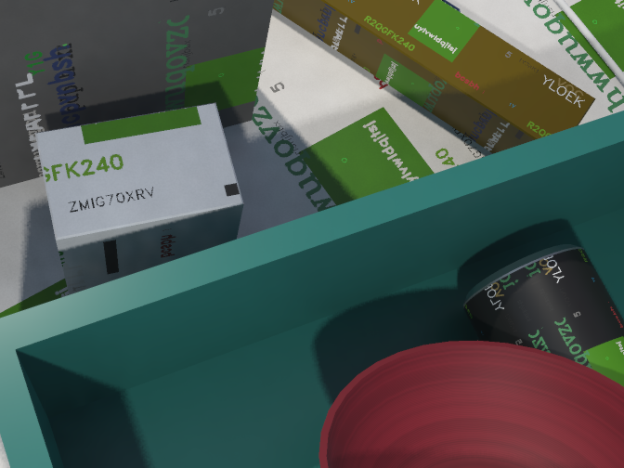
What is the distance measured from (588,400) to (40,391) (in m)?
0.24

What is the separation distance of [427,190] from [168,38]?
0.14m

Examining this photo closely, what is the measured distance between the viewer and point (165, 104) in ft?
1.56

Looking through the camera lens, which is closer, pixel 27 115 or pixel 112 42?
pixel 112 42

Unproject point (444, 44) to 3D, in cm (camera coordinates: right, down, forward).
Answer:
(7.4, -10.7, 52.8)

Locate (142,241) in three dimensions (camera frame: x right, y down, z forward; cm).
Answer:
(-7.6, 0.4, 41.9)

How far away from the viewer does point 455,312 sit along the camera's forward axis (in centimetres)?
49.8

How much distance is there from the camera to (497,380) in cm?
43.3

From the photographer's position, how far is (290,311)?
447mm

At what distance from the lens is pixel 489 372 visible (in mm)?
433

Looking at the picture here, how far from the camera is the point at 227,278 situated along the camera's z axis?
0.36 metres

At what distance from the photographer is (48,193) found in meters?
0.40

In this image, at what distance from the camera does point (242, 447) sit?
17.83 inches

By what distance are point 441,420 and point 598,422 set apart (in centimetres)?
6.8

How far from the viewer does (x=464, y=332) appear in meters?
0.49

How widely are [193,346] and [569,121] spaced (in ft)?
0.80

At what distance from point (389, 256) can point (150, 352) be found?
0.12m

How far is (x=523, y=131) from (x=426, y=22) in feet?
0.27

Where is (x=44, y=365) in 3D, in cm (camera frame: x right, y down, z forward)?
(-10.6, 5.2, 36.8)
